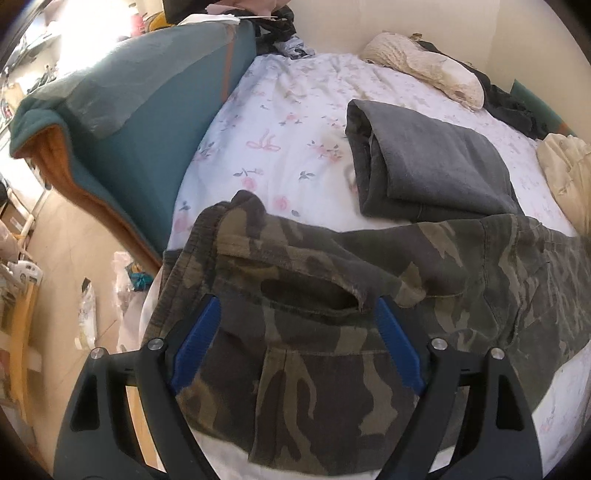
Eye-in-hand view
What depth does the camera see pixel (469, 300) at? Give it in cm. 20.1 cm
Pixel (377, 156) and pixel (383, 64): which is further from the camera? Pixel (383, 64)
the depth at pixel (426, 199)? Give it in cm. 22.6 cm
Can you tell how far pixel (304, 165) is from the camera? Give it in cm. 29.1 cm
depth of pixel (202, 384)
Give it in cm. 13.7 cm
